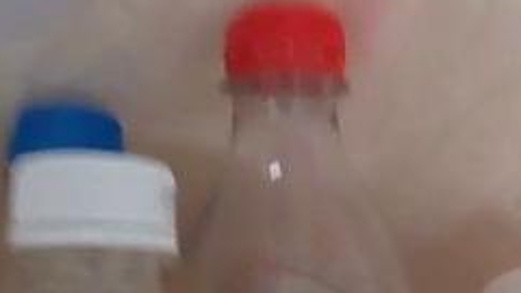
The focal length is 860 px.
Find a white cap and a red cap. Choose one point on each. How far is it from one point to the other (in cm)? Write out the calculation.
White cap: at (77, 198), depth ≈ 16.0 cm
Red cap: at (270, 40), depth ≈ 20.6 cm
Offset in the image plane ≈ 5.3 cm
Depth offset = 20.6 - 16.0 = 4.6 cm
Straight-line distance = √(offset in the image plane² + depth offset²) = √(5.3² + 4.6²) = 7.0 cm
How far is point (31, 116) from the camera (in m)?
0.225
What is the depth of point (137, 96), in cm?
23.5
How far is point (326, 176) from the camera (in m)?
0.209
